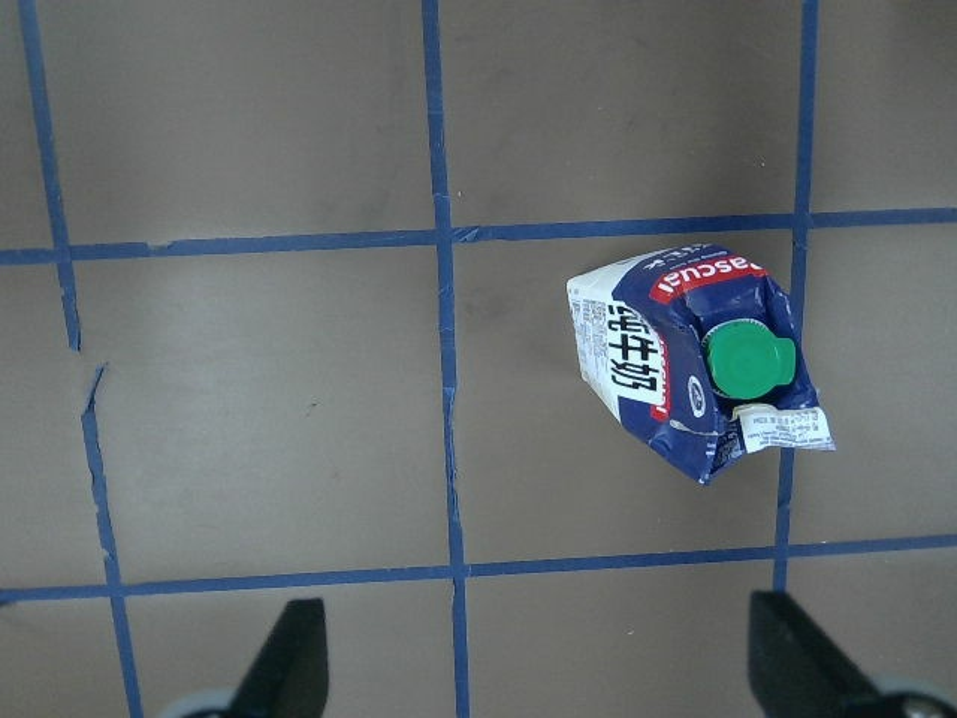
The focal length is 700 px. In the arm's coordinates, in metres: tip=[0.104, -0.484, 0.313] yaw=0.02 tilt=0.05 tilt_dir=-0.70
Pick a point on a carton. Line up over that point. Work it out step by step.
Carton: pixel (688, 359)
Where the gripper would land: (482, 378)
Offset right in the picture ≈ 0.081 m
Offset up in the picture ≈ 0.036 m
Picture right, in the arm's axes = (cos(yaw), sin(yaw)) = (cos(0.02), sin(0.02)) = (1.000, 0.020)
Picture up, in the arm's axes = (-sin(yaw), cos(yaw)) = (-0.020, 1.000)
Move = offset right × picture right + offset up × picture up = 0.081 × (1.000, 0.020) + 0.036 × (-0.020, 1.000) = (0.080, 0.038) m
Target = tip + move = (0.104, -0.484) + (0.080, 0.038) = (0.184, -0.446) m
Length of the move = √(0.080² + 0.038²) = 0.089 m
Already lined up (within 0.02 m)? 0.089 ≥ 0.02, so no
